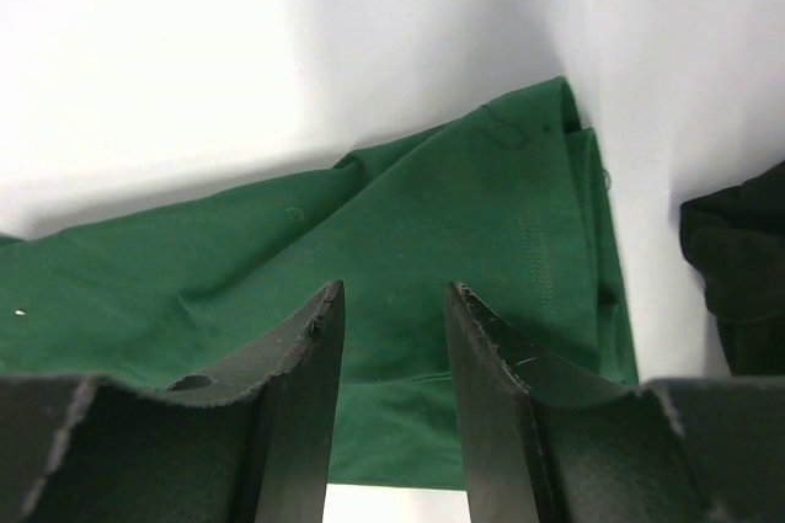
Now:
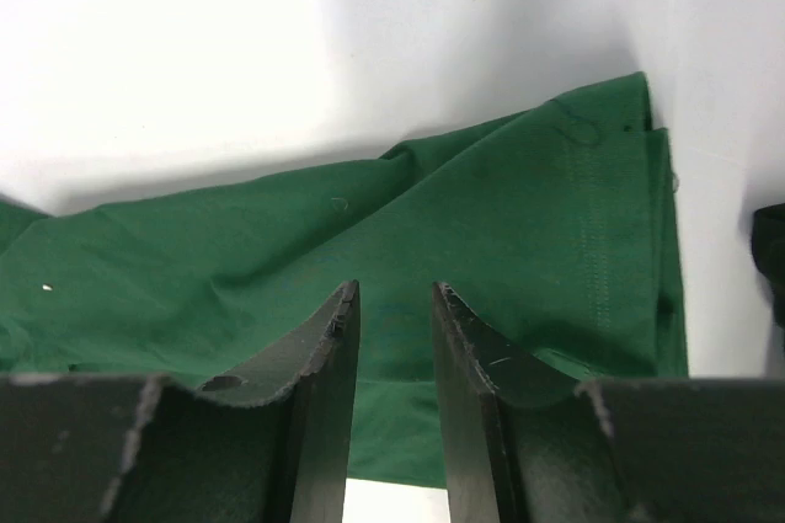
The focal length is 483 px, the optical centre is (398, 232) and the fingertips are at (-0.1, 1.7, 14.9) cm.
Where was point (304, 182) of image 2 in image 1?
[261, 194]
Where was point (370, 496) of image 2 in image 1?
[347, 498]
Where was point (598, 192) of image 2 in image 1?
[530, 191]
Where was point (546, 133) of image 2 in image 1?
[476, 137]
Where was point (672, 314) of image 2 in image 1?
[614, 304]
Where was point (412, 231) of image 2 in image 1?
[363, 237]
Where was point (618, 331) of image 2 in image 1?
[563, 323]
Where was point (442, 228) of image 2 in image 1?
[391, 232]
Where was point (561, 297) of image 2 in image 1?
[509, 293]
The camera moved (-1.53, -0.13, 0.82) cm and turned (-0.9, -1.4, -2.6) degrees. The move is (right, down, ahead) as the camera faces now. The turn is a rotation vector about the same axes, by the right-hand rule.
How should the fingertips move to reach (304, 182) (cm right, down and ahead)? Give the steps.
In image 1: (261, 194)
Lens distortion: small
Without the rotation = (261, 194) rotated by (0.9, 1.4, 2.6) degrees = (275, 181)
Shift in x = 275 − 304 = -29 px
Pixels from centre = 275 − 398 = -123 px
Depth = (focal length × move right − pixels from centre × move ahead) / shift = (483 × (-1.53) − (-123) × 0.82) / (-29) = (-738.99 − (-100.86)) / (-29) = -638.13 / (-29) = 22.0 cm
Right of the camera = (x − centre x) × depth / focal length = (304 − 398) × 22.0 / 483 = -4.3 cm
Down from the camera = (y − centre y) × depth / focal length = (182 − 232) × 22.0 / 483 = -2.3 cm
Offset = (right, down, depth) − fingertips = (-4.3, -2.3, 22.0) − (-0.1, 1.7, 14.9) = (-4.2, -4.0, 7.1) cm
Between the fingers? no
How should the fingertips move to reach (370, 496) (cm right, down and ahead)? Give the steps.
In image 1: (347, 498)
Lens distortion: small
Without the rotation = (347, 498) rotated by (0.9, 1.4, 2.6) degrees = (348, 485)
Shift in x = 348 − 370 = -22 px
Pixels from centre = 348 − 398 = -50 px
Depth = (focal length × move right − pixels from centre × move ahead) / shift = (483 × (-1.53) − (-50) × 0.82) / (-22) = (-738.99 − (-41)) / (-22) = -697.99 / (-22) = 31.7 cm
Right of the camera ≈ -1.8 cm
Down from the camera ≈ 17.5 cm
Offset = (right, down, depth) − fingertips = (-1.8, 17.5, 31.7) − (-0.1, 1.7, 14.9) = (-1.7, 15.8, 16.8) cm
Between the fingers? no
